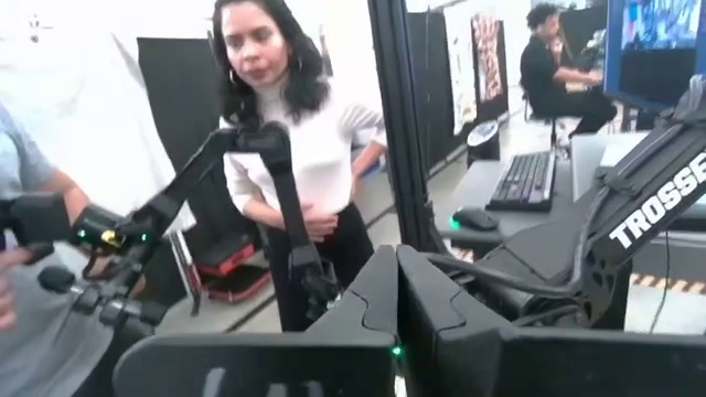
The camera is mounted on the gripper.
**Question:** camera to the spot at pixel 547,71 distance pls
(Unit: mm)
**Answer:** 3079 millimetres

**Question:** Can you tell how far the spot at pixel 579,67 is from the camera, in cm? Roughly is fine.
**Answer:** 302 centimetres

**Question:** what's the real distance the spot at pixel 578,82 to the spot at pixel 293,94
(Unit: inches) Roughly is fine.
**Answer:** 118 inches

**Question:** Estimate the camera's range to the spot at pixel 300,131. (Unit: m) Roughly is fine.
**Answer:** 0.93 metres

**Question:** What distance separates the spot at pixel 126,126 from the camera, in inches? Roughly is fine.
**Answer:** 80 inches

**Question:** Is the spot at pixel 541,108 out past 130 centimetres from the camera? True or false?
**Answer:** true

